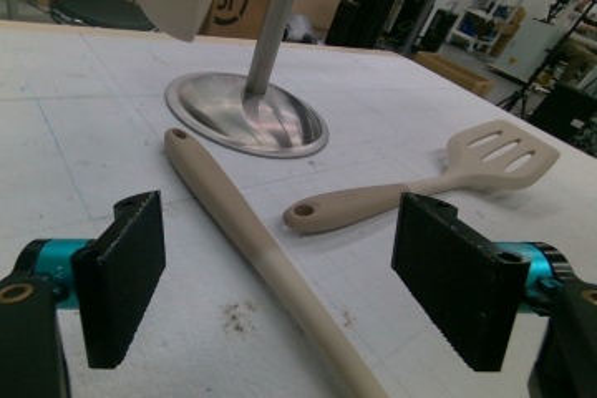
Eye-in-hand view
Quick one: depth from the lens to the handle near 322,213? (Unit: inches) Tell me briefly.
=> Its depth is about 8.3 inches.
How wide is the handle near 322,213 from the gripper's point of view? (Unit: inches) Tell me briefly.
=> Maybe 0.8 inches.
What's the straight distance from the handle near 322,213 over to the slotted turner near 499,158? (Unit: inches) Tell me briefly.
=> Roughly 8.9 inches in a straight line.
